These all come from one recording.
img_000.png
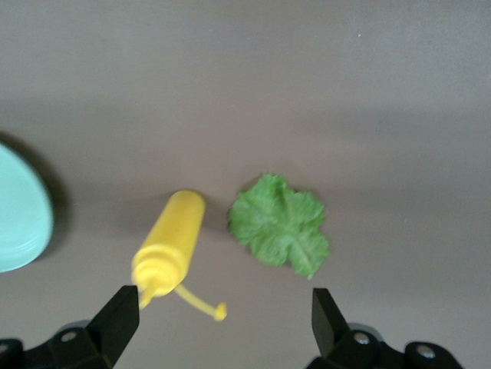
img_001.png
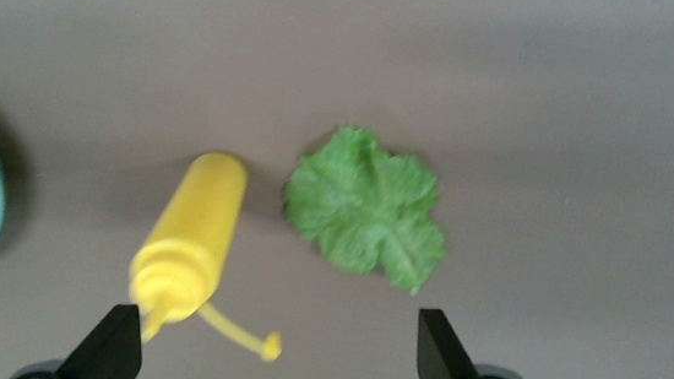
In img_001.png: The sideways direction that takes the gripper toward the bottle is left.
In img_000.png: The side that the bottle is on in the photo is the left.
